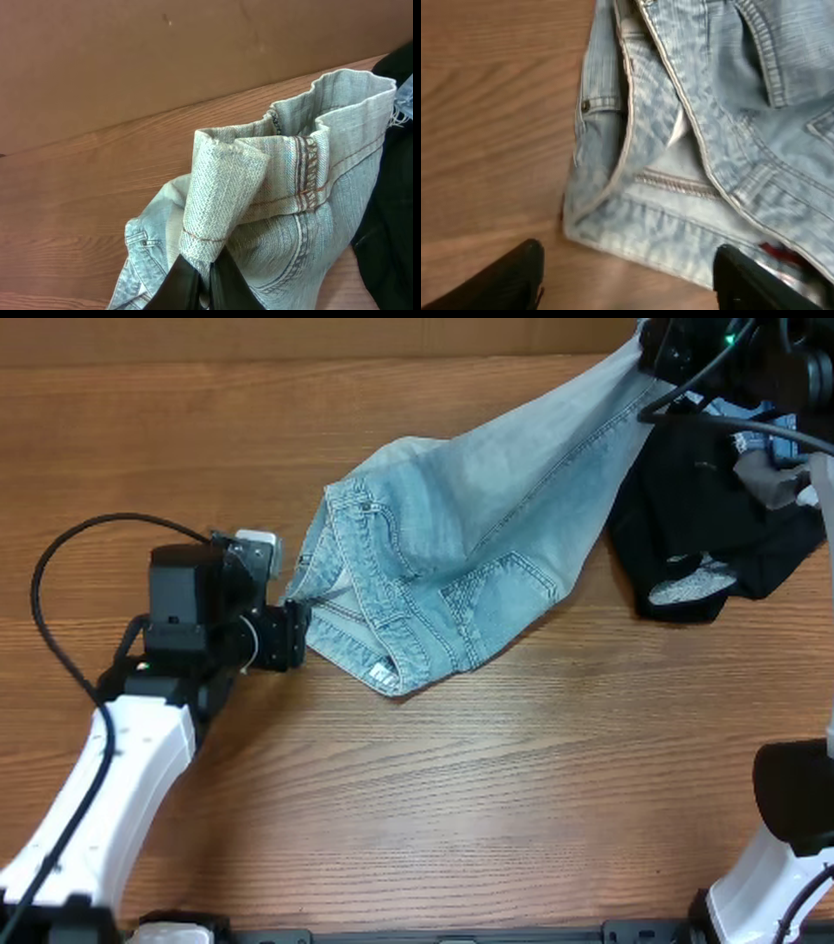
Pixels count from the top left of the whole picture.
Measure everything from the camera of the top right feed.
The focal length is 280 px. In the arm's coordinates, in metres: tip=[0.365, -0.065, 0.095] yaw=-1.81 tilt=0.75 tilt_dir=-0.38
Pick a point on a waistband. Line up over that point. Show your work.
Waistband: at (639, 186)
Going straight down, the gripper lands at: (609, 245)
Offset right in the picture ~ 0.021 m
Offset up in the picture ~ 0.041 m
Picture right, in the arm's axes = (cos(yaw), sin(yaw)) = (cos(-1.81), sin(-1.81)) = (-0.237, -0.972)
Picture up, in the arm's axes = (-sin(yaw), cos(yaw)) = (0.972, -0.237)
Move = offset right * picture right + offset up * picture up = 0.021 * (-0.237, -0.972) + 0.041 * (0.972, -0.237) = (0.035, -0.030) m
New position = tip + move = (0.365, -0.065) + (0.035, -0.030) = (0.400, -0.095) m
Distance to move = sqrt(0.035**2 + (-0.030)**2) = 0.046 m
Lined up before moving (within 0.02 m)? 0.046 >= 0.02, so no
